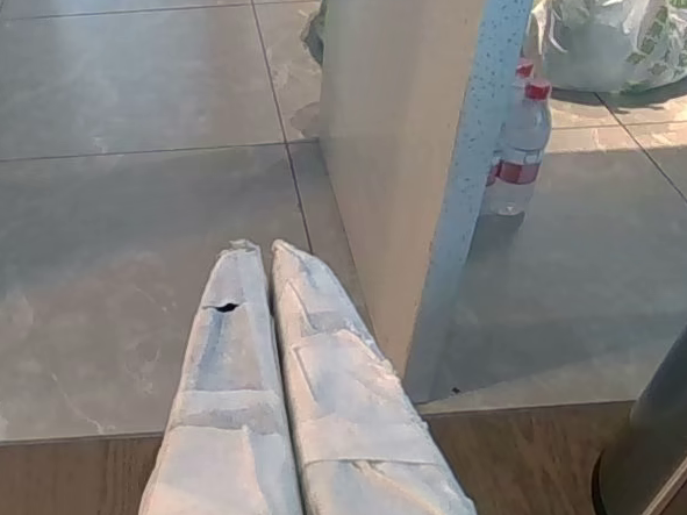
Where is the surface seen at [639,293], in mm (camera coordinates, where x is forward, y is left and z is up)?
(1146, -404, -53)

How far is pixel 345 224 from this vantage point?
1194 millimetres

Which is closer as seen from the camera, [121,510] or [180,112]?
[121,510]

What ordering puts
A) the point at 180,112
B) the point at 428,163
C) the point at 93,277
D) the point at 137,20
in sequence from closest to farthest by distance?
the point at 428,163, the point at 93,277, the point at 180,112, the point at 137,20

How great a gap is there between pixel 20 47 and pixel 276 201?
82.8 centimetres

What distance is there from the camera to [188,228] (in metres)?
1.192

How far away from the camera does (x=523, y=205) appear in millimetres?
1246

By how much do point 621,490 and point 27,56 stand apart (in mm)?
1445

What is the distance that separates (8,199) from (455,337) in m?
0.759

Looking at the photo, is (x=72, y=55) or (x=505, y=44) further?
(x=72, y=55)

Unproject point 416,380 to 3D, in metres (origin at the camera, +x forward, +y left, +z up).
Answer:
(0.912, -0.082, -0.146)

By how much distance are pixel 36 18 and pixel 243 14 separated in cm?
50.4

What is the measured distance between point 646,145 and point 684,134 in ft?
0.278

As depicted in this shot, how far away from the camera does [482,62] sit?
0.649 meters

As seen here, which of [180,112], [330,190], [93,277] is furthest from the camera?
[180,112]

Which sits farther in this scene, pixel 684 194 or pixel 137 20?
pixel 137 20

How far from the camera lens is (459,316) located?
3.542 ft

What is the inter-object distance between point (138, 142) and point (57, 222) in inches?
10.46

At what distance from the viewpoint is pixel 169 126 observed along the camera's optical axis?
1.424 meters

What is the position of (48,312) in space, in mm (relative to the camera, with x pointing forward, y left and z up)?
(1020, 419, -77)

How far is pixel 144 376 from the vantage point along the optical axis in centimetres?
94.8

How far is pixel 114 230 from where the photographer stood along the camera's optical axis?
3.845ft

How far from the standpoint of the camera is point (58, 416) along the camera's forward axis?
2.894 ft
